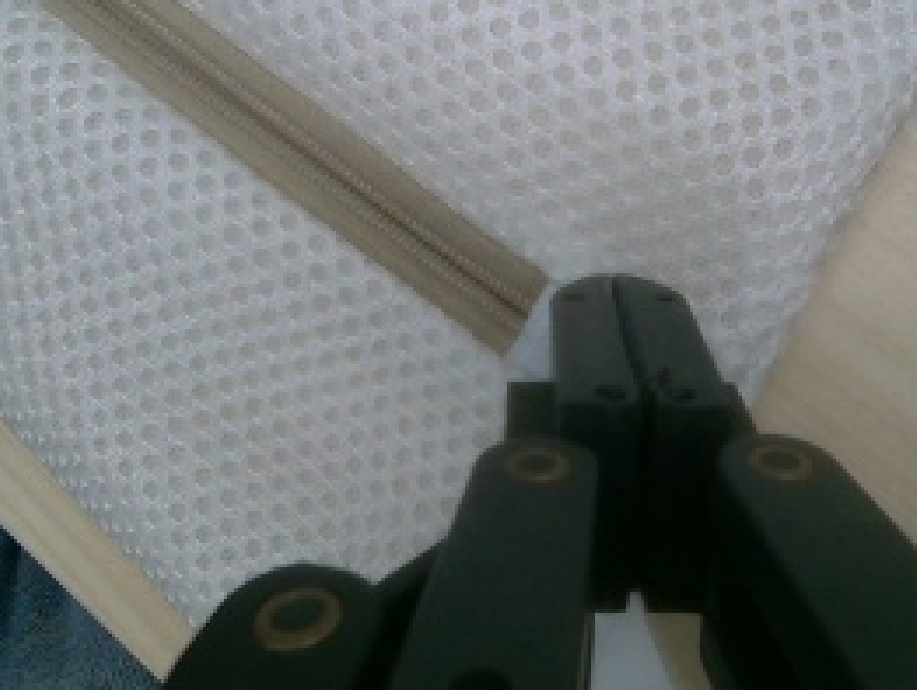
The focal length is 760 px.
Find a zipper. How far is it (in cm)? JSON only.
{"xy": [271, 124], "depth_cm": 11.4}
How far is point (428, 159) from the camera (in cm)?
11.0
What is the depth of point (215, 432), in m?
0.11
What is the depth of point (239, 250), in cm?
11.0
